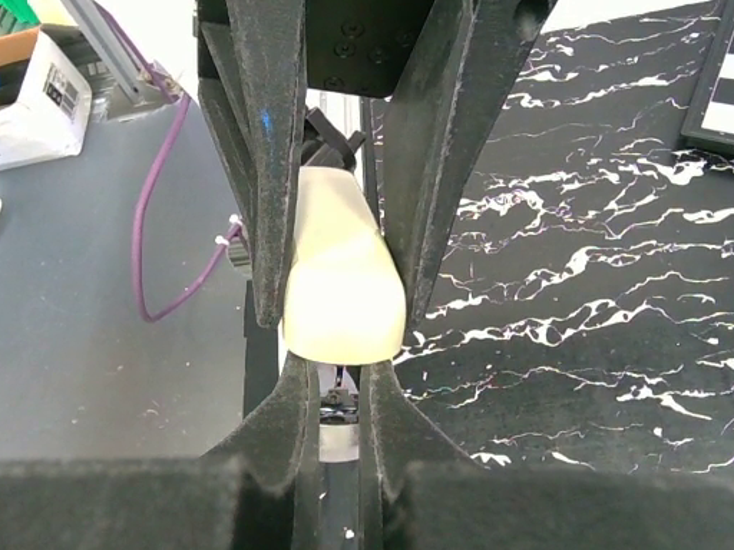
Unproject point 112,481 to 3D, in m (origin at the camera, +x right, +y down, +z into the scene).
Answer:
(-0.015, 0.012, 0.032)

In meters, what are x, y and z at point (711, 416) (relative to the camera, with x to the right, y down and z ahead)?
(0.259, 0.106, 0.424)

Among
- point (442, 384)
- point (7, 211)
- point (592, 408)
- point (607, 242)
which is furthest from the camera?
point (7, 211)

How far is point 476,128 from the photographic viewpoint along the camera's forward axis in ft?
0.423

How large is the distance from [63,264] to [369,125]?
38.5 cm

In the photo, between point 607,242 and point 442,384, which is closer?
point 442,384

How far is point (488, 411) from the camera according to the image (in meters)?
0.456

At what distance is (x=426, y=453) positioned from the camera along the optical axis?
3.19 inches

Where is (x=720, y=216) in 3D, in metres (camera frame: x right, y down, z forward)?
(0.314, -0.052, 0.507)

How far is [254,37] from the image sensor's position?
113 mm

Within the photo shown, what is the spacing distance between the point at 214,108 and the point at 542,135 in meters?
0.498

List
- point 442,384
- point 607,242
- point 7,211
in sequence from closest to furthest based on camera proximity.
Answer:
1. point 442,384
2. point 607,242
3. point 7,211

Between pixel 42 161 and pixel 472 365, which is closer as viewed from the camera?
pixel 472 365

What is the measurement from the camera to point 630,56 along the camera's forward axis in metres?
0.626

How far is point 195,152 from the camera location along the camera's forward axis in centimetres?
68.2

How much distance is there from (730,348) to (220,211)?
503 millimetres

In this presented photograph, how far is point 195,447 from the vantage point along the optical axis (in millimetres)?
488

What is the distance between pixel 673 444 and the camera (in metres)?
0.418

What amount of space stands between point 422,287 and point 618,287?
407mm

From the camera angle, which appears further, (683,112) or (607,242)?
(683,112)

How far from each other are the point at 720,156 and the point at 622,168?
0.087 meters

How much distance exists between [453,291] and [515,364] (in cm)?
8.8

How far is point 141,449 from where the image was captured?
497mm
